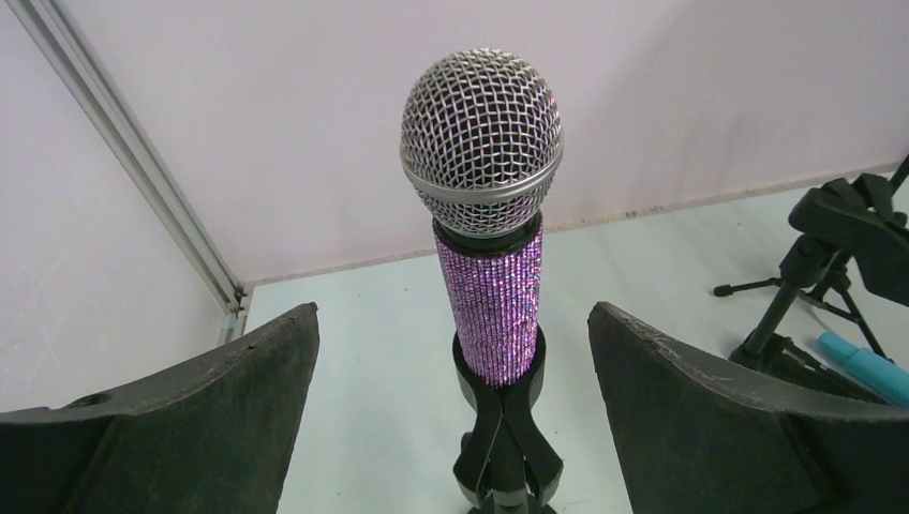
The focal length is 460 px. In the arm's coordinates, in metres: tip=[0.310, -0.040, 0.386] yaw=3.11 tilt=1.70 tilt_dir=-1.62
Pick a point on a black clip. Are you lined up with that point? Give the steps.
Black clip: at (505, 429)
Spot straight below the gripper: (477, 447)
Gap right in the image ~ 0.013 m
Gap up in the image ~ 0.007 m
Image right, in the arm's axes = (cos(yaw), sin(yaw)) = (cos(3.11), sin(3.11)) = (-1.000, 0.032)
Image up, in the arm's axes = (-sin(yaw), cos(yaw)) = (-0.032, -1.000)
Move = gap right * image right + gap up * image up = 0.013 * (-1.000, 0.032) + 0.007 * (-0.032, -1.000) = (-0.013, -0.007) m
Goal = tip + move = (0.310, -0.040) + (-0.013, -0.007) = (0.297, -0.047) m
Distance to move = sqrt((-0.013)**2 + (-0.007)**2) = 0.015 m
Lined up (within 0.02 m)? 0.015 < 0.02, so yes
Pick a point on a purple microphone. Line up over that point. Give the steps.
Purple microphone: at (488, 214)
Spot straight below the gripper: (477, 447)
Gap right in the image ~ 0.014 m
Gap up in the image ~ 0.014 m
Image right, in the arm's axes = (cos(yaw), sin(yaw)) = (cos(3.11), sin(3.11)) = (-1.000, 0.032)
Image up, in the arm's axes = (-sin(yaw), cos(yaw)) = (-0.032, -1.000)
Move = gap right * image right + gap up * image up = 0.014 * (-1.000, 0.032) + 0.014 * (-0.032, -1.000) = (-0.014, -0.014) m
Goal = tip + move = (0.310, -0.040) + (-0.014, -0.014) = (0.296, -0.054) m
Distance to move = sqrt((-0.014)**2 + (-0.014)**2) = 0.01980 m
Lined up before moving (within 0.02 m)? 0.01980 < 0.02, so yes
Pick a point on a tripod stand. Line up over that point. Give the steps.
Tripod stand: at (815, 269)
Spot straight below the gripper: (477, 447)
Gap right in the image ~ 0.224 m
Gap up in the image ~ 0.119 m
Image right, in the arm's axes = (cos(yaw), sin(yaw)) = (cos(3.11), sin(3.11)) = (-1.000, 0.032)
Image up, in the arm's axes = (-sin(yaw), cos(yaw)) = (-0.032, -1.000)
Move = gap right * image right + gap up * image up = 0.224 * (-1.000, 0.032) + 0.119 * (-0.032, -1.000) = (-0.228, -0.112) m
Goal = tip + move = (0.310, -0.040) + (-0.228, -0.112) = (0.082, -0.152) m
Distance to move = sqrt((-0.228)**2 + (-0.112)**2) = 0.254 m
Lined up before moving (within 0.02 m)? 0.254 >= 0.02, so no
